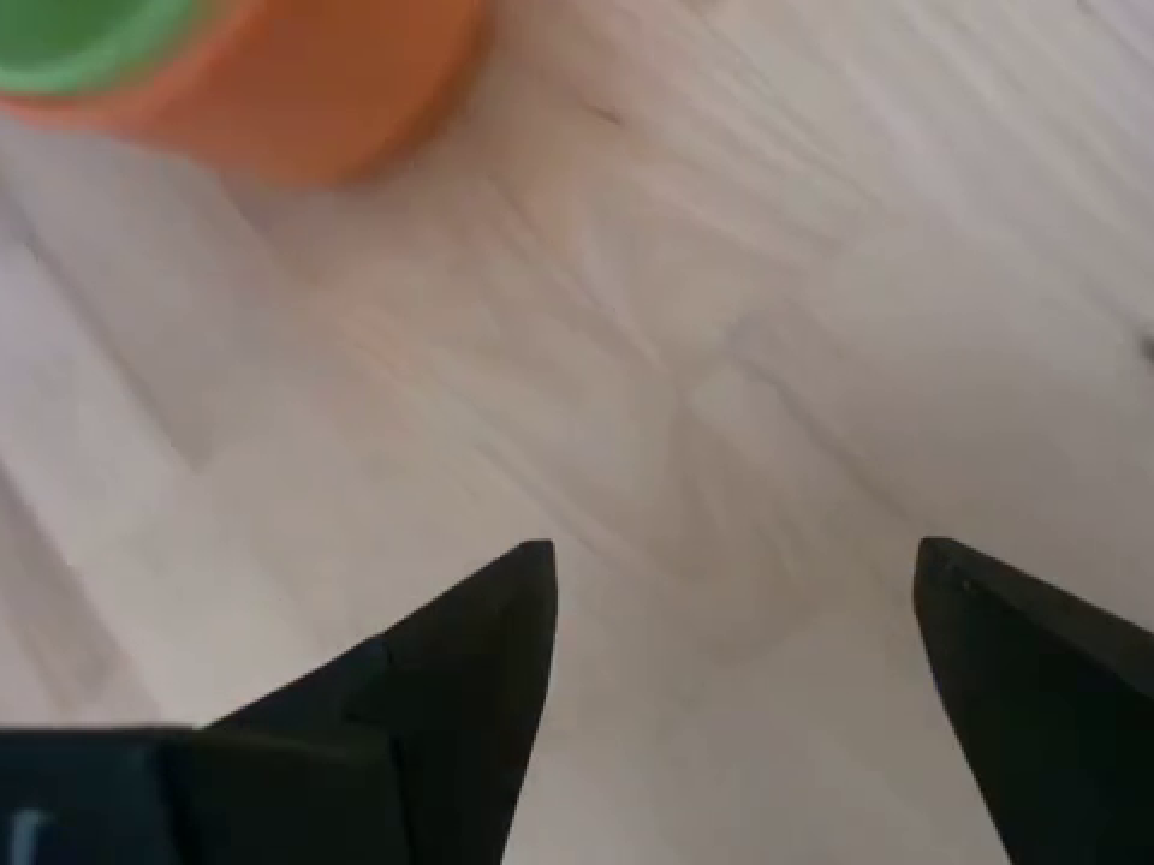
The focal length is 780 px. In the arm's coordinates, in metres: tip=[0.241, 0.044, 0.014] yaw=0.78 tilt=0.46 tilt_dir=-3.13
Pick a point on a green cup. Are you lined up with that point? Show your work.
Green cup: at (25, 46)
Going straight down, the gripper lands at: (763, 545)
Error right in the picture ≈ -0.092 m
Error up in the picture ≈ 0.072 m
Picture right, in the arm's axes = (cos(yaw), sin(yaw)) = (cos(0.78), sin(0.78)) = (0.711, 0.703)
Picture up, in the arm's axes = (-sin(yaw), cos(yaw)) = (-0.703, 0.711)
Move = error right × picture right + error up × picture up = -0.092 × (0.711, 0.703) + 0.072 × (-0.703, 0.711) = (-0.116, -0.013) m
Goal = tip + move = (0.241, 0.044) + (-0.116, -0.013) = (0.125, 0.031) m
Distance to move = √((-0.116)² + (-0.013)²) = 0.117 m
Lined up (within 0.02 m)? 0.117 ≥ 0.02, so no
